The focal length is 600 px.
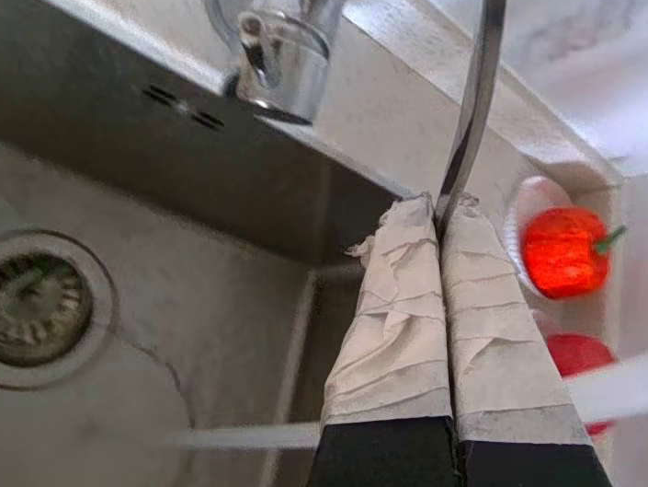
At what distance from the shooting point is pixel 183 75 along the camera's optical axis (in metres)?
0.348

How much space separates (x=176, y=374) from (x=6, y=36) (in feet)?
1.036

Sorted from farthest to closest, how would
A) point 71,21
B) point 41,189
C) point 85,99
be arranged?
point 41,189 > point 85,99 > point 71,21

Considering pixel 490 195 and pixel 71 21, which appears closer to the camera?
pixel 71 21

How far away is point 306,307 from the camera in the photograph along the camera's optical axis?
2.126 ft

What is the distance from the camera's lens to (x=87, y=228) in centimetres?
52.8

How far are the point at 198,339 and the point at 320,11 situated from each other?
36.7 cm

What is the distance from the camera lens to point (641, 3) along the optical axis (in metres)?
0.384

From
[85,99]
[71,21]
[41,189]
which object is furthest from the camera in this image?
[41,189]

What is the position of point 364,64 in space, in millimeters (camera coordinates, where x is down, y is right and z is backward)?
(-126, 29, -422)

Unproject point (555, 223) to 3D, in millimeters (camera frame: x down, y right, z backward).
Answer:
(-17, 197, -494)

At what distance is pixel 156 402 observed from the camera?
0.542 m

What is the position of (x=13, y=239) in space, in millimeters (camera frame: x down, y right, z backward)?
(-3, -243, -492)

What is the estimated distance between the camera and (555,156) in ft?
1.769

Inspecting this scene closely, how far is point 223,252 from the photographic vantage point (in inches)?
23.65

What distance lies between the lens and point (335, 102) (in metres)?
0.407

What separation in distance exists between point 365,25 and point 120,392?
0.361m

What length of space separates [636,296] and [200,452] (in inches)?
16.49

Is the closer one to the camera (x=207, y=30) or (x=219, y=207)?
(x=207, y=30)

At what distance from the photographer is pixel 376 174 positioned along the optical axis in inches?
16.92

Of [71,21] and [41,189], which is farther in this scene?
[41,189]

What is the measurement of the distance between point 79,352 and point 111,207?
12.6 cm

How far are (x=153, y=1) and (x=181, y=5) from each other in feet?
0.053
